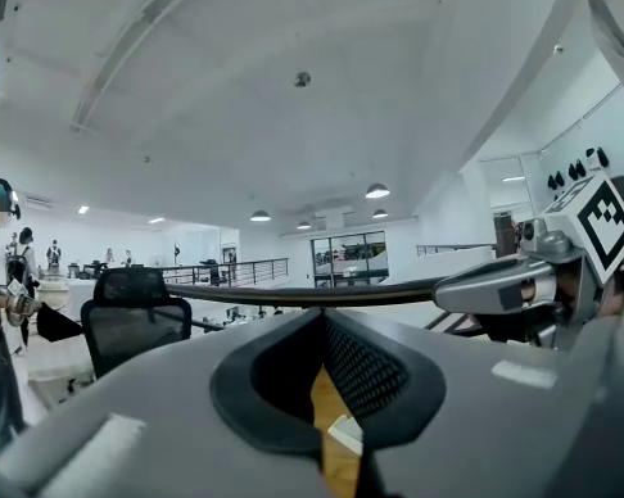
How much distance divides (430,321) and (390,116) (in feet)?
10.87

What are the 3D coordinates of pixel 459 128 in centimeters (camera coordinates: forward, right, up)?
(171.7, 181.6, 140.3)

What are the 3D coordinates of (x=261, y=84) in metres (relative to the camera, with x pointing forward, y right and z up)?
(2.048, -0.729, 2.262)

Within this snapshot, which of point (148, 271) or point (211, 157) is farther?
point (211, 157)

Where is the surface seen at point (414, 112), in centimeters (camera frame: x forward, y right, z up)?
(266.3, 184.8, 239.0)

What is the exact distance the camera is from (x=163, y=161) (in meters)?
3.34

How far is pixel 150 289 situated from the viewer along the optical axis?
2.387 feet

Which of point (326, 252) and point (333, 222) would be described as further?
point (326, 252)

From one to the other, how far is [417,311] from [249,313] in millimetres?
8149

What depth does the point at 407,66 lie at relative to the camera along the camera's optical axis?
69.39 inches

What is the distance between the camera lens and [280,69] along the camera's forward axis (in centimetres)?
185.7

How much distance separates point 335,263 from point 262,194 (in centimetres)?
400.4

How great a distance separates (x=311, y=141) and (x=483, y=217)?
3.40 m

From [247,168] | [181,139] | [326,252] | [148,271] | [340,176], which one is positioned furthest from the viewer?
[326,252]

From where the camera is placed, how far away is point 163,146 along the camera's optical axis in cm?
298.4

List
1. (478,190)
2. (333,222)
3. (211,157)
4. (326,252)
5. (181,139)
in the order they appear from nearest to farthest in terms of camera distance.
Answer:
(478,190), (181,139), (211,157), (333,222), (326,252)

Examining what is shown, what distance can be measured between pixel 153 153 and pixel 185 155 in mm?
701

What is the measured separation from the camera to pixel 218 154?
11.903ft

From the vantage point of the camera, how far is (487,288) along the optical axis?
0.13m

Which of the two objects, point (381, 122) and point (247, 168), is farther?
point (247, 168)

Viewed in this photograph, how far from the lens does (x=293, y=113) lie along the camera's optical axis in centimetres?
272.7

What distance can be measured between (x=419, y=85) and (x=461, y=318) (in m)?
3.27

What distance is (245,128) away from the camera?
2.97 m
